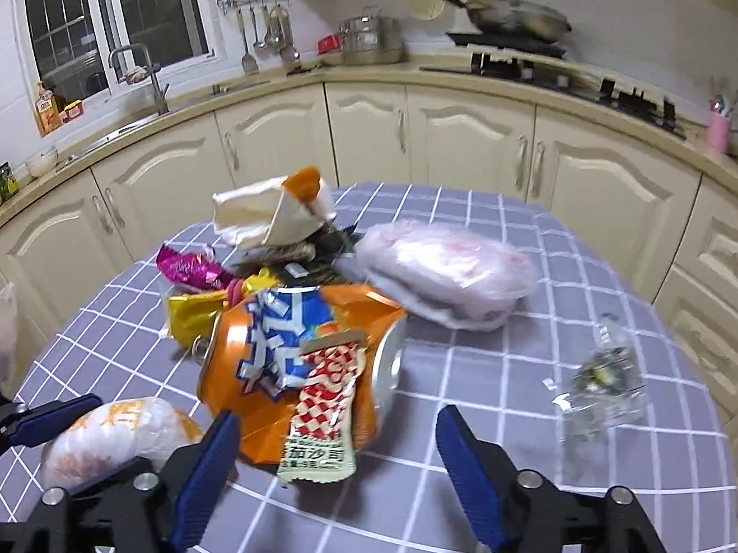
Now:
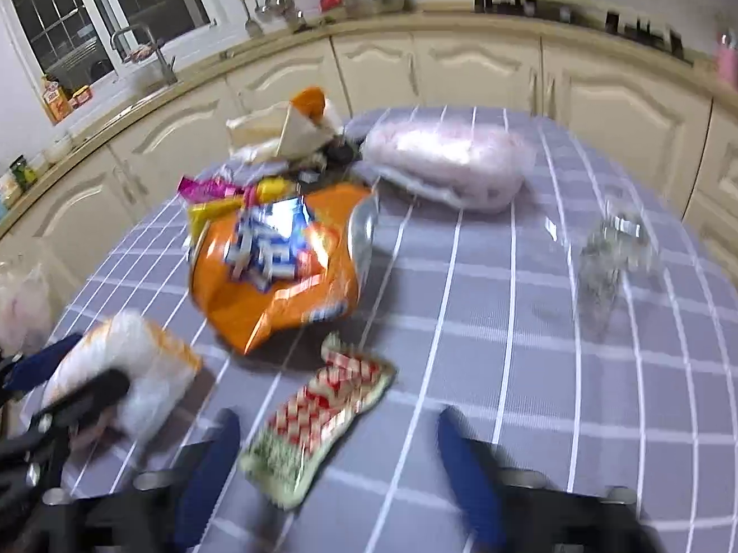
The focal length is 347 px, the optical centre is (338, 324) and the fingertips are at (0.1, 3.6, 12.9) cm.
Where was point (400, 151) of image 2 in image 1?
[399, 263]
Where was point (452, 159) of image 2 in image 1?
[455, 280]
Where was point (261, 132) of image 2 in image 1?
[249, 212]
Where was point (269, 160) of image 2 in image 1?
[255, 246]
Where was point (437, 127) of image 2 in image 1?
[433, 225]
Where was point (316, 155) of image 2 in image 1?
[305, 245]
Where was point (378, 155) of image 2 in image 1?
[373, 259]
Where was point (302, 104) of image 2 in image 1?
[296, 187]
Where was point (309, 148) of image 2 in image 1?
[299, 236]
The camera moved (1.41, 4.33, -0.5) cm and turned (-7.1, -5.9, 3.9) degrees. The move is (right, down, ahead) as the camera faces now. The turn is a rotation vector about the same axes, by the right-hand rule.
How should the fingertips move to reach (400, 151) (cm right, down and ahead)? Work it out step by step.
Same point in image 1: (399, 263)
Lens distortion: too large to triangulate
Depth by eye ≈ 19.1 cm
Right of the camera ≈ 3.8 cm
Down from the camera ≈ -10.6 cm
Offset = (right, down, depth) - fingertips = (3.8, -10.6, 19.1) - (0.1, 3.6, 12.9) = (3.7, -14.2, 6.2) cm
If I closed now, would that point be between the fingertips? no
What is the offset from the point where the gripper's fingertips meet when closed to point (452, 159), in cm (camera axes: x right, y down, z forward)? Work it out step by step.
Same point in image 1: (455, 280)
Lens distortion: too large to triangulate
Depth by eye ≈ 17.4 cm
Right of the camera ≈ 6.5 cm
Down from the camera ≈ -9.4 cm
Offset = (right, down, depth) - fingertips = (6.5, -9.4, 17.4) - (0.1, 3.6, 12.9) = (6.4, -13.0, 4.5) cm
If I closed now, would that point be between the fingertips? no
